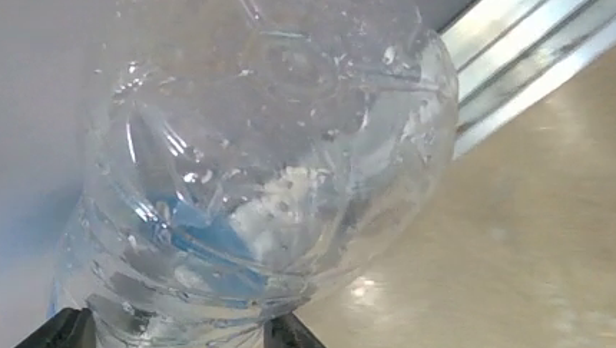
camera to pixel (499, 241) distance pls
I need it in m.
0.223
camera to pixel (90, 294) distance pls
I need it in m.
0.133
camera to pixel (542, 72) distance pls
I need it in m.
0.215
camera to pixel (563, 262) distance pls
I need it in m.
0.216
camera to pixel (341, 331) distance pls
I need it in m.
0.248
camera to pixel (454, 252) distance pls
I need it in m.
0.229
